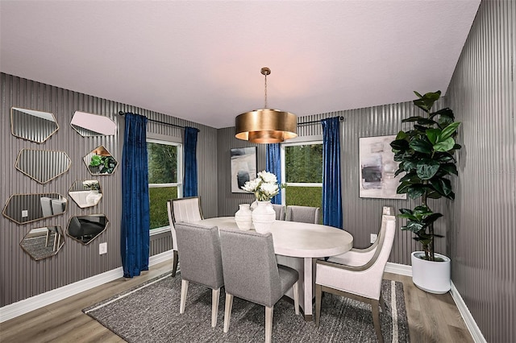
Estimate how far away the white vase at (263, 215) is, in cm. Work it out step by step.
Endpoints: (263, 201), (263, 233)
Real size ≈ 34.1 cm
Size in the image = 233 - 201 = 32 px
Focal length ≈ 250 px
Depth = focal length × real size / size in the image = 250 × 34.1 / 32 = 266.4 cm
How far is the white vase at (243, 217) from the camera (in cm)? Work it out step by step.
Endpoints: (243, 203), (243, 230)
Real size ≈ 30.1 cm
Size in the image = 230 - 203 = 27 px
Depth = focal length × real size / size in the image = 250 × 30.1 / 27 = 278.7 cm
